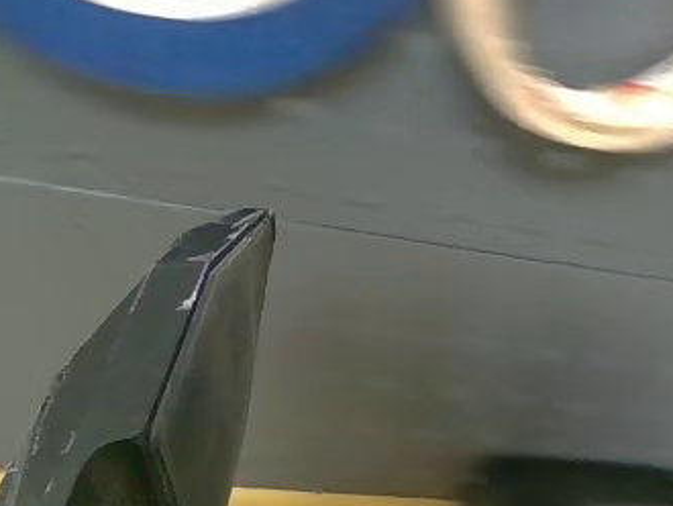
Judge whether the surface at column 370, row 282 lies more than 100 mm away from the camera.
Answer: Yes
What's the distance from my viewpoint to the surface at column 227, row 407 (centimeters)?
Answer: About 11.3 cm
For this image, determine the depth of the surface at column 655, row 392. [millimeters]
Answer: About 277 mm
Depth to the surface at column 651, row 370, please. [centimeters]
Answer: About 27.0 cm
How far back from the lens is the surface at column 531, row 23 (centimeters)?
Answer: About 18.5 cm
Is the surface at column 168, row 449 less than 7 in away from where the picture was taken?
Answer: Yes
